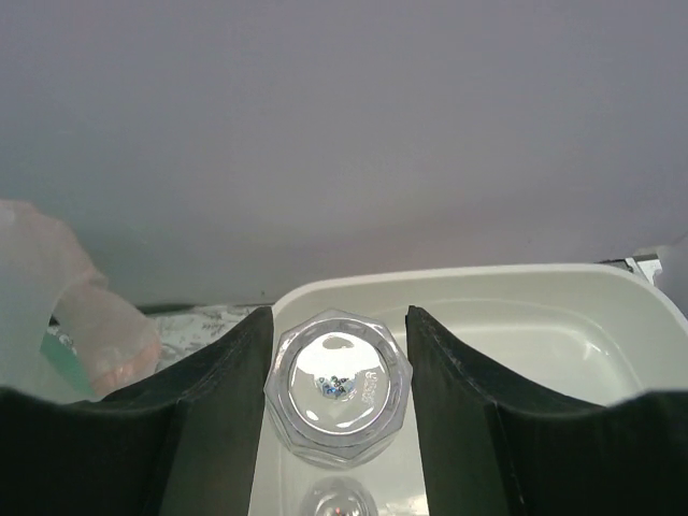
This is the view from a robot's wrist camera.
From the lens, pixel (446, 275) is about 14.3 inches away.
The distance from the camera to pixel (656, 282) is 18.6 inches.
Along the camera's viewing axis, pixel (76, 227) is 12.5 inches out.
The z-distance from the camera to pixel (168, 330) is 16.5 inches.
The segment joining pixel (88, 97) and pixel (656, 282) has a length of 22.1 inches.
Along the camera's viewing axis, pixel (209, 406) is 2.9 inches out.
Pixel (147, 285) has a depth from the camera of 15.6 inches.
